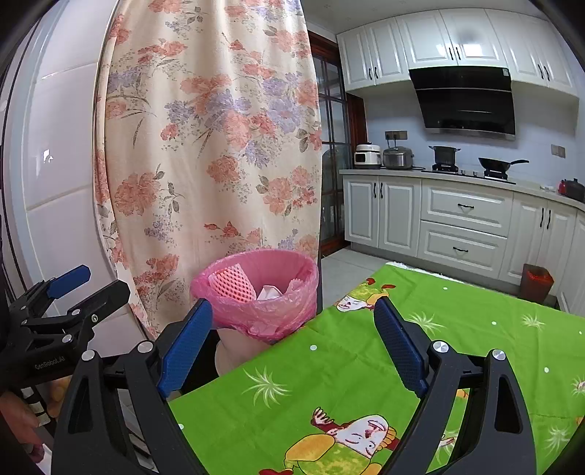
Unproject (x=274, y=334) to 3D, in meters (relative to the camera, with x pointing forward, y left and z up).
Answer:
(0.346, 0.031, -0.152)

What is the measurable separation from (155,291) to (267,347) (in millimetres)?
307

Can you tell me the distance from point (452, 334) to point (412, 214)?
4.951 ft

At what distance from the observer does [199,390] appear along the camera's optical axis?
250mm

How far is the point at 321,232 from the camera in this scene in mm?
2277

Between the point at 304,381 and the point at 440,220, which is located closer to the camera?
the point at 304,381

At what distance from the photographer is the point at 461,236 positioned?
1305 mm

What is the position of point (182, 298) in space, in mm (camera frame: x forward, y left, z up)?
(483, 265, -136)

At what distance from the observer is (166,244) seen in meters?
0.45

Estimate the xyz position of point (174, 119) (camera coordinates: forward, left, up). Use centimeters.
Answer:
(42.5, 28.4, 29.1)

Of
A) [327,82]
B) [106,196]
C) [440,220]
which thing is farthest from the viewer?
[327,82]

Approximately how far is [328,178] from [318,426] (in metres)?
2.20

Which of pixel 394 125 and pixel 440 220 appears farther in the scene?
pixel 394 125

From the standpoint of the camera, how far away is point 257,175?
0.60m

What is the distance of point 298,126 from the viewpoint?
65.7 centimetres

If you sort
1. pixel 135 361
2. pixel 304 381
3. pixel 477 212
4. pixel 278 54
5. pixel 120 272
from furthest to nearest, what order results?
pixel 477 212
pixel 278 54
pixel 120 272
pixel 304 381
pixel 135 361

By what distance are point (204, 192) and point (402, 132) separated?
214.0cm

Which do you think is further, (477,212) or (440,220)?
(440,220)

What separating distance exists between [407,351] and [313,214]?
2.305ft

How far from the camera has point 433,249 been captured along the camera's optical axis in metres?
1.52

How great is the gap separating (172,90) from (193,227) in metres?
0.36

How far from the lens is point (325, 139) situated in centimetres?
205.7

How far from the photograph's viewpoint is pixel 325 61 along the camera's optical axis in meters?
1.79
